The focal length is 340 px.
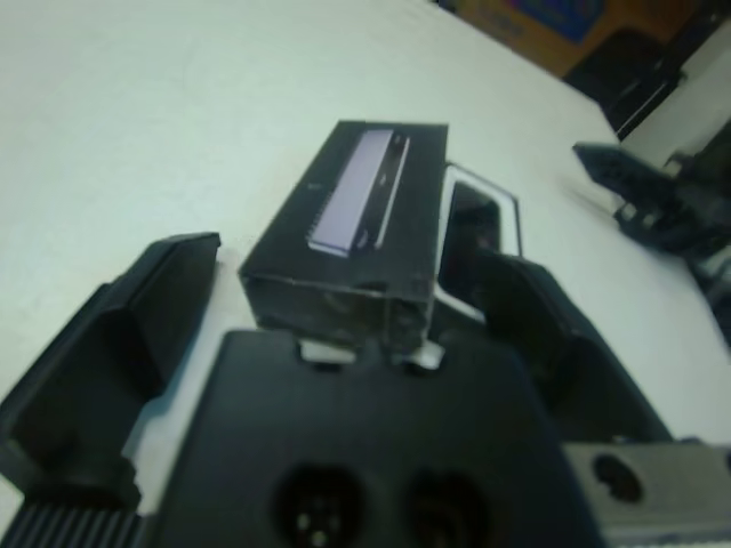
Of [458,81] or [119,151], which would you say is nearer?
[119,151]

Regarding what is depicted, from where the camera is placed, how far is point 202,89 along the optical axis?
0.18 metres

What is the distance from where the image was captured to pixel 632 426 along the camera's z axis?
60 millimetres

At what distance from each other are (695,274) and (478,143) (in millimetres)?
229

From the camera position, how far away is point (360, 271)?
99mm

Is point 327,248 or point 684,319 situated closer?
point 327,248

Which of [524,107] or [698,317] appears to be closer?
[698,317]

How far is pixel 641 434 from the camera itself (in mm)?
58

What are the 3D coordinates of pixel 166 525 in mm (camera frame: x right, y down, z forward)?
(-20, 27, 36)

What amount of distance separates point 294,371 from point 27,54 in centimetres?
21.3

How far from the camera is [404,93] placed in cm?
29.1

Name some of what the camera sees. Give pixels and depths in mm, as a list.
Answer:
- lid (356, 228): 113 mm

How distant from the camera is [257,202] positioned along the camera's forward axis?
149 mm

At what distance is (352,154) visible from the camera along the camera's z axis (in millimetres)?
149

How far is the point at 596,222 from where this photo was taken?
0.916 ft

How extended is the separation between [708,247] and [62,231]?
0.41 meters

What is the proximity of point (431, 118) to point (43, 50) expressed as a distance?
249 mm

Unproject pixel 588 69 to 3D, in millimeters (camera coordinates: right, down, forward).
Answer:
(648, -561, 894)
